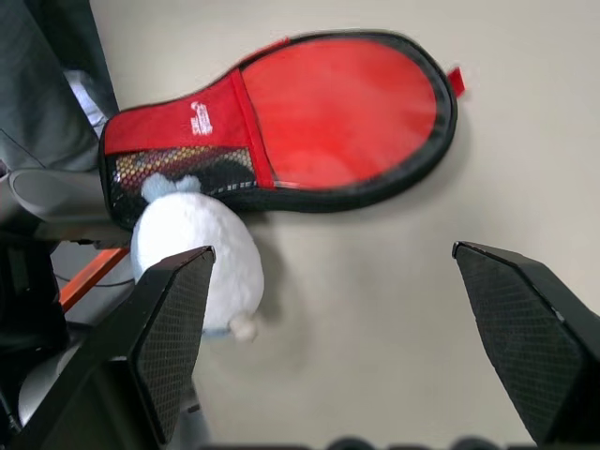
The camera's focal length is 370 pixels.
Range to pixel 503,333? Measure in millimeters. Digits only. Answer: 81
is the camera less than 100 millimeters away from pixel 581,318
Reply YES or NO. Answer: YES
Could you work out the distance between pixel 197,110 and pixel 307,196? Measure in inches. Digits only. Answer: 4.2
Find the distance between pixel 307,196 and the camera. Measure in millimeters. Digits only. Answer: 243
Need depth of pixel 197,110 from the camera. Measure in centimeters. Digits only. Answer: 27.2
